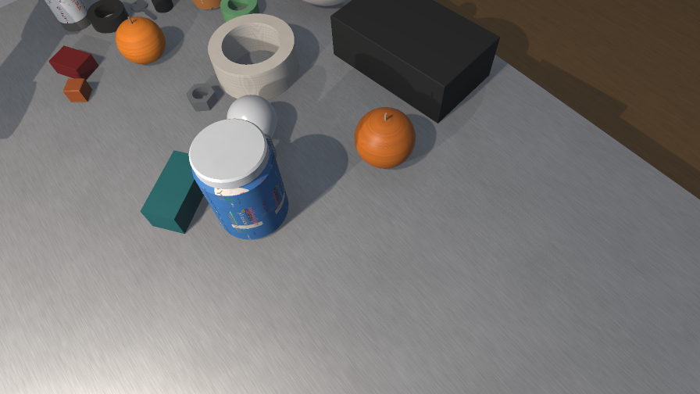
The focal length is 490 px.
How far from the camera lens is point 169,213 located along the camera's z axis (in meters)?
0.52

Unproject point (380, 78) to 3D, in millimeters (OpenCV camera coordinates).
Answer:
(40, -153, 630)

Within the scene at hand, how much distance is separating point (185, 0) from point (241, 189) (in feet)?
1.45

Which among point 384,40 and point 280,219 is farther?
point 384,40

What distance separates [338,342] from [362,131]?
0.732 ft

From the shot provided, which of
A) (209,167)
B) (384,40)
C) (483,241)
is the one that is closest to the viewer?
(209,167)

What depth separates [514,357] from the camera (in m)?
0.46

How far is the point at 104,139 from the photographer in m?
0.62

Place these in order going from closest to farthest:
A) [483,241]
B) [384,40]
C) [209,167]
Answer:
1. [209,167]
2. [483,241]
3. [384,40]

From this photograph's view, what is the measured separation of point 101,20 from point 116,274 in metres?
0.40

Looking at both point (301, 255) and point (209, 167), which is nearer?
point (209, 167)

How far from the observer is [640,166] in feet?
1.85

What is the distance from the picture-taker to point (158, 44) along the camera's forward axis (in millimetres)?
653

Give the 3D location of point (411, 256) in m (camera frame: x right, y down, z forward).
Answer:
(0.065, 0.064, 0.520)

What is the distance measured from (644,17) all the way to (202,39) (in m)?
1.88

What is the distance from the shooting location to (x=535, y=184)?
558mm

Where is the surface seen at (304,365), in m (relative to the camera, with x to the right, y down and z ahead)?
(-0.044, 0.161, 0.468)

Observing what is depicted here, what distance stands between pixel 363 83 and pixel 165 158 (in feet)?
0.88

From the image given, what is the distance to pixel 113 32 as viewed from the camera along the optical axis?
71.6 centimetres

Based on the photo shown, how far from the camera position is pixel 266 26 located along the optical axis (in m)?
0.64

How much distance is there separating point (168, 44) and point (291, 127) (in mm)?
243

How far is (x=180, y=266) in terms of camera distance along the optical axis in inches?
20.66

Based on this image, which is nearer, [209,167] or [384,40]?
[209,167]
